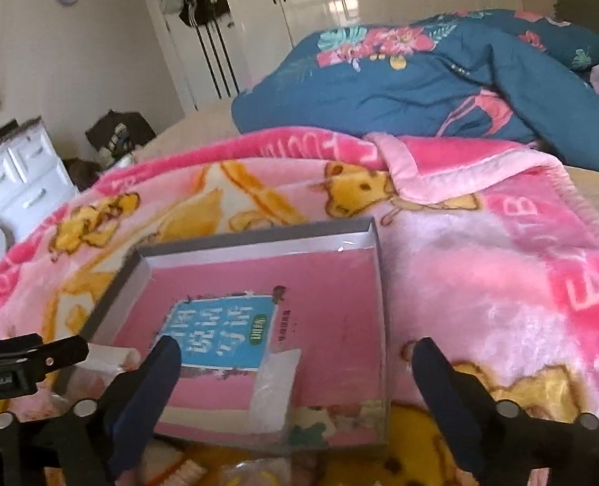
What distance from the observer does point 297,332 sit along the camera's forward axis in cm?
27.2

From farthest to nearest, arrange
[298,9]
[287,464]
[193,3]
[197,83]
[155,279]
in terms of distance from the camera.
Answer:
[197,83] > [193,3] > [298,9] > [155,279] > [287,464]

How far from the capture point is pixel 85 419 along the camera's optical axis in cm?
6.1

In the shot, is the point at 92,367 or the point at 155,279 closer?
the point at 92,367

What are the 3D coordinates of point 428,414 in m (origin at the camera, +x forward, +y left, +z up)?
(0.186, -0.088, -0.116)

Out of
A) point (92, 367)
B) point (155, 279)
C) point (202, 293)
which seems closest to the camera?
point (92, 367)

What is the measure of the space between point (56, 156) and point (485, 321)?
1.845 metres

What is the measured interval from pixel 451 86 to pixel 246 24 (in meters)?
2.322

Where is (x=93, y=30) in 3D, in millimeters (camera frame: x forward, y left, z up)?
(1774, 1633, 1725)

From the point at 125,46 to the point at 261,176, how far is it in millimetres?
2786

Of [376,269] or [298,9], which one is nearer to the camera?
[376,269]

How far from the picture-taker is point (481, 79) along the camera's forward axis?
42.6cm

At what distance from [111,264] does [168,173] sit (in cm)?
25.5

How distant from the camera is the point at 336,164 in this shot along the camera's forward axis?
1.568 feet

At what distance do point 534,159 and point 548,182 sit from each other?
0.126 ft

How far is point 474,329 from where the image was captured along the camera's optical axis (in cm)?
22.6

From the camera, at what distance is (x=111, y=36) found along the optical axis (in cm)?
199.0

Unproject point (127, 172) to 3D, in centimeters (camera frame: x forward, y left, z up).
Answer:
(71.6, 42.7, 18.0)

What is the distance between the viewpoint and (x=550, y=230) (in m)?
0.286

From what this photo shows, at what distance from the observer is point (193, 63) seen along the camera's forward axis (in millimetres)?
2874

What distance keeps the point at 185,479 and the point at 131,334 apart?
0.192 metres

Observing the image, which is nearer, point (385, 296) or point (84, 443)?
point (84, 443)

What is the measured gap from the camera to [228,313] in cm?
30.6
